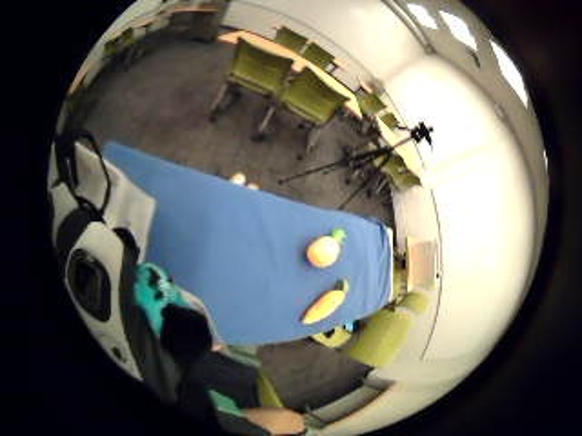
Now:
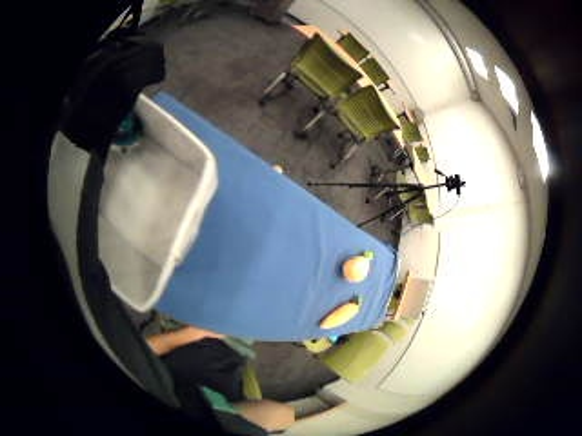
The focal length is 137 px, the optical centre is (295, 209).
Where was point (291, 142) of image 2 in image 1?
[251, 147]
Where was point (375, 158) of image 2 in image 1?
[344, 139]
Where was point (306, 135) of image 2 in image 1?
[263, 136]
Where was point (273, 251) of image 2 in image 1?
[217, 253]
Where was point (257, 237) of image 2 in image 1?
[197, 242]
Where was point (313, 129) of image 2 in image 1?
[270, 129]
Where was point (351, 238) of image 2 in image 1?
[310, 221]
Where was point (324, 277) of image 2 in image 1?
[287, 269]
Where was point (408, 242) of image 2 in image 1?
[401, 210]
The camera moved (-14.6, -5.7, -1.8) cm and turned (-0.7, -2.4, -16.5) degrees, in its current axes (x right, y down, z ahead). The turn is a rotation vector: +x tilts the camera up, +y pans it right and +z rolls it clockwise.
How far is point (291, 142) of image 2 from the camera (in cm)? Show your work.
Match in image 1: (251, 147)
Lens distortion: too large to triangulate
Depth by eye ≈ 124.8 cm
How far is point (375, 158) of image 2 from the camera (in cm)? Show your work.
Match in image 1: (344, 139)
Lens distortion: too large to triangulate
Depth by eye ≈ 211.2 cm
